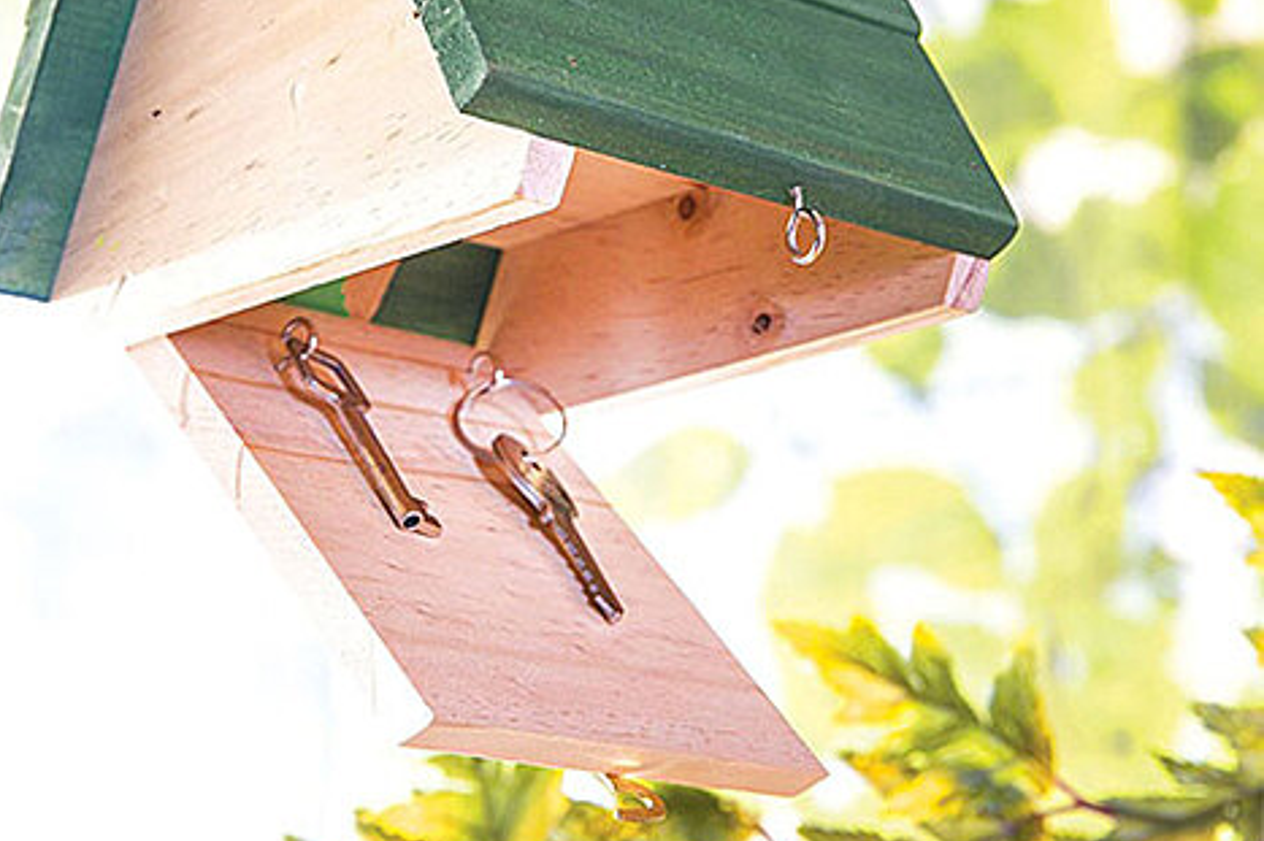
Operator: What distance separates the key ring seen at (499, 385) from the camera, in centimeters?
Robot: 70.6 centimeters.
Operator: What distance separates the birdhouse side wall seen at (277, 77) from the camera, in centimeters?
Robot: 62.6 centimeters.
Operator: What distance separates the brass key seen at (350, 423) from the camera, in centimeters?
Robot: 64.7 centimeters.
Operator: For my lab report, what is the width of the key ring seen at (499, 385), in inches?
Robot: 1.0 inches.
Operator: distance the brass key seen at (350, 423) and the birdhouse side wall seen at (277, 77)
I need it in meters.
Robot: 0.073 meters.
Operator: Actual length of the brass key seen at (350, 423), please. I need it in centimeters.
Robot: 5.1 centimeters.
